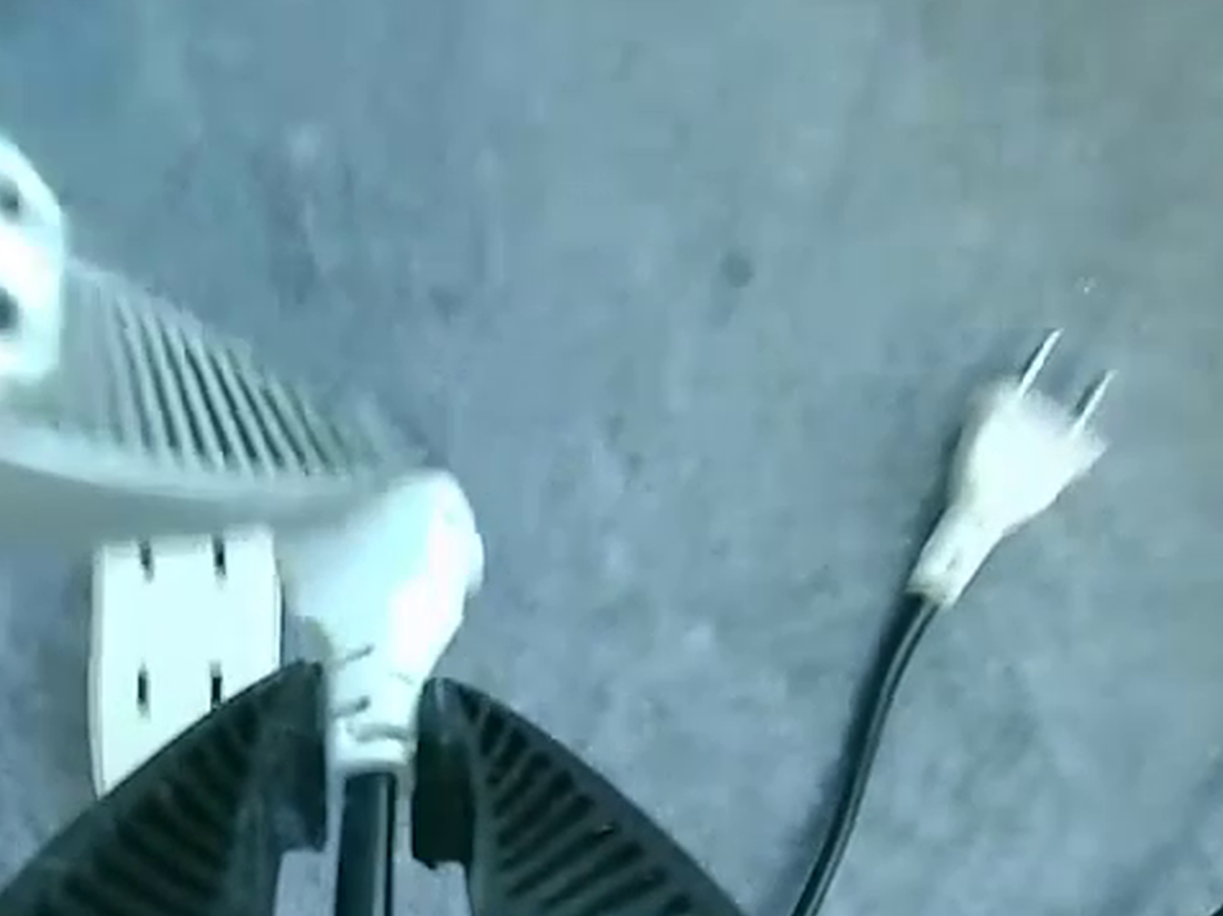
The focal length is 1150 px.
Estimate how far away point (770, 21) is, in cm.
23.6
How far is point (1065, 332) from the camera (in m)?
0.226
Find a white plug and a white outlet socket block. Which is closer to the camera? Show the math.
White plug: at (1029, 447), depth ≈ 21.3 cm
White outlet socket block: at (185, 609), depth ≈ 18.7 cm
Compare the depths: 18.7 < 21.3
Closer to the camera: white outlet socket block
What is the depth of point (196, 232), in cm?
22.0
